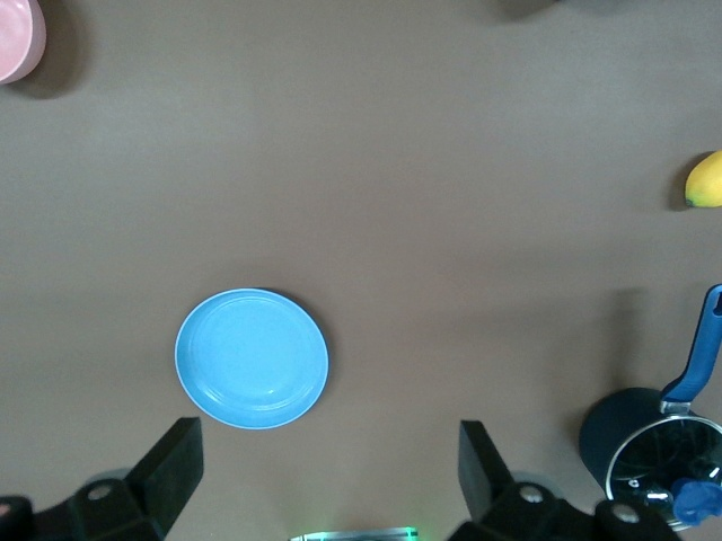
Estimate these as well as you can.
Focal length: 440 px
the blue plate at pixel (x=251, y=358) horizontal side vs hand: left
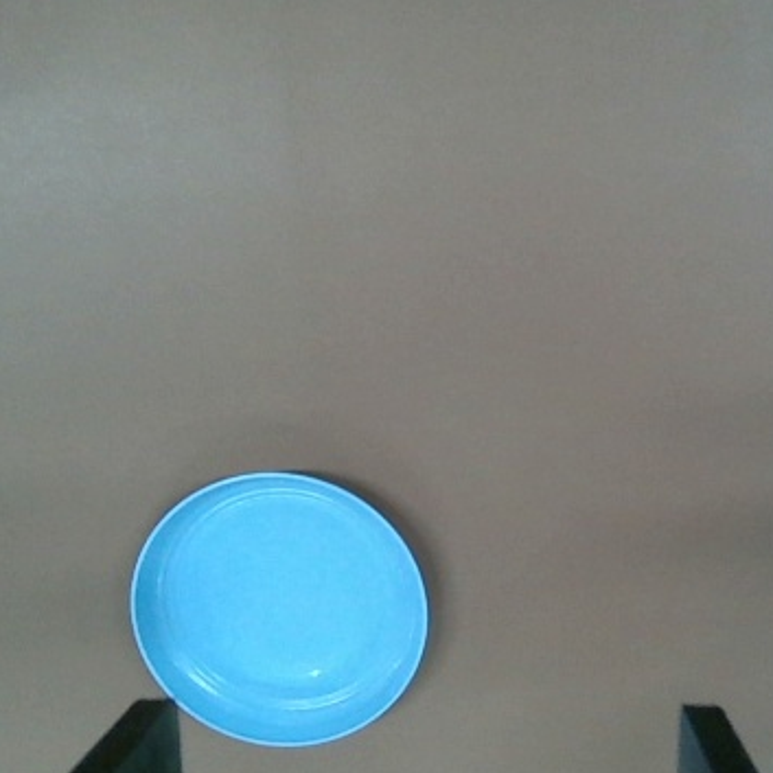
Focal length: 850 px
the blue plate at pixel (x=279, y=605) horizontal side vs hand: left
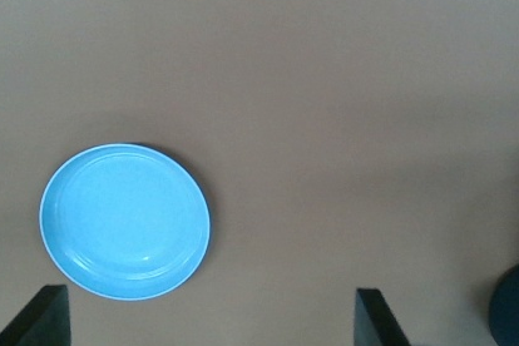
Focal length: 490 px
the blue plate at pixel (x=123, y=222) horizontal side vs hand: left
